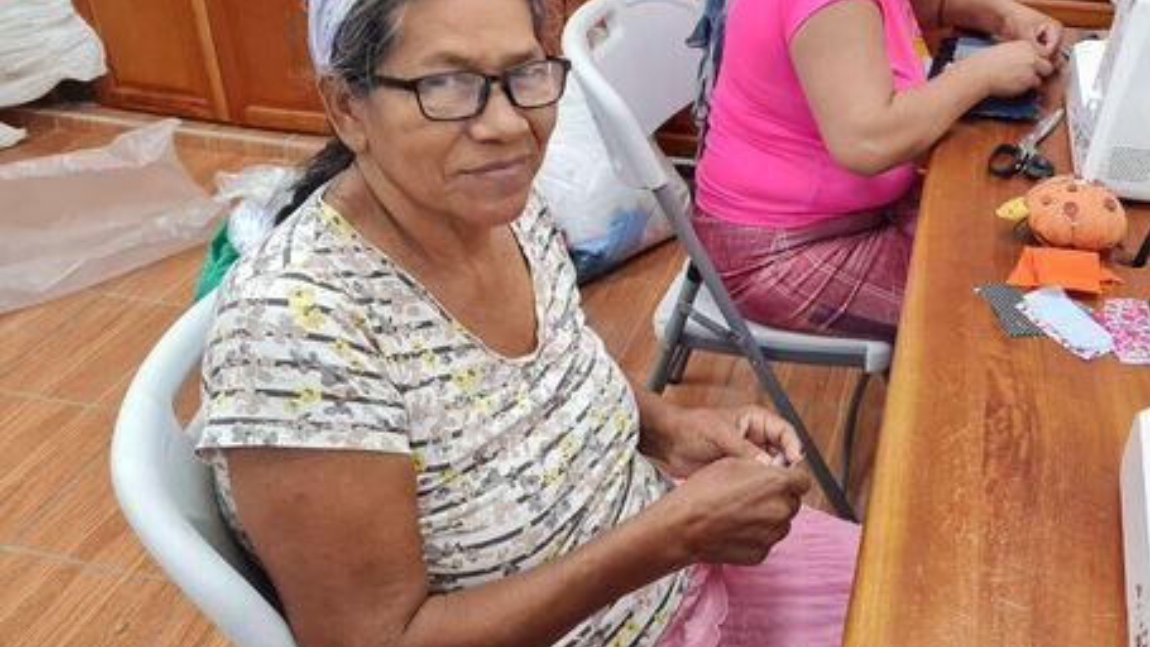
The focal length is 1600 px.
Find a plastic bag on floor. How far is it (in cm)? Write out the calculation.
Location: (595, 193)
Edge pixels: (569, 77), (623, 261)
Span in the image = √((623 - 569)² + (261 - 77)²) = 192 px
True span ≈ 37.0 cm
Depth = focal length × true span / span in the image = 1600 × 37.0 / 192 = 308.3 cm
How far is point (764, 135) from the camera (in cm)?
228.1
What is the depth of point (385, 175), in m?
1.583
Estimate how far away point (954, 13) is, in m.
2.595
